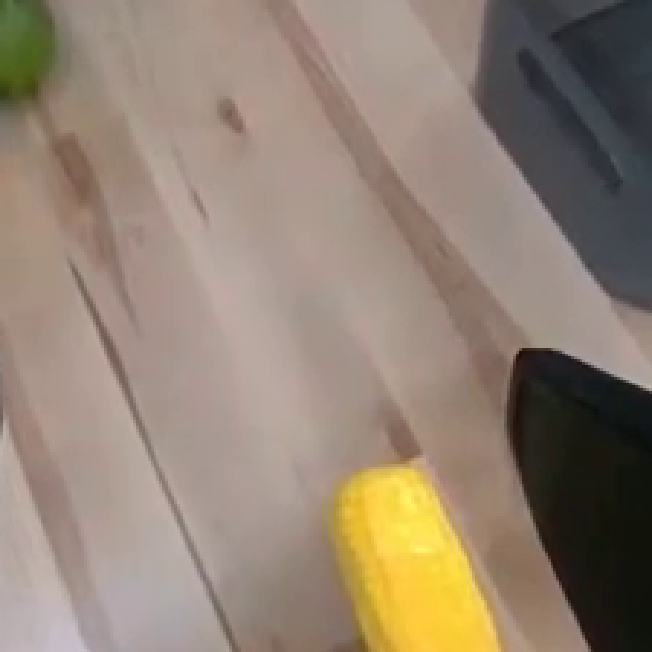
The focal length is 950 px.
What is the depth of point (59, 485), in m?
0.34
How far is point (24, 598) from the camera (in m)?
0.32
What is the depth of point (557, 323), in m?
0.34
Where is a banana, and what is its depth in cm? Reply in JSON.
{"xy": [430, 612], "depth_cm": 27.9}
